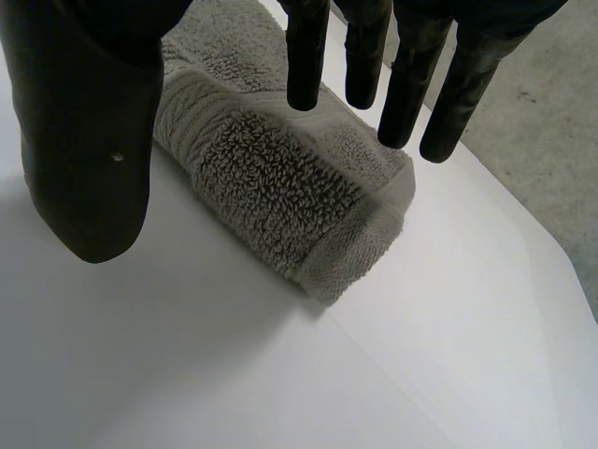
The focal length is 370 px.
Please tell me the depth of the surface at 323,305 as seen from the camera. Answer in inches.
5.7 inches

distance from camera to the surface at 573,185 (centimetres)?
55.7 centimetres

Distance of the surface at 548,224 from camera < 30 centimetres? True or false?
false

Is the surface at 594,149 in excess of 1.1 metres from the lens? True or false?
false

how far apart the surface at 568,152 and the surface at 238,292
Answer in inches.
24.0 inches

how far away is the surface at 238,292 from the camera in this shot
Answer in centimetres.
12.7 centimetres

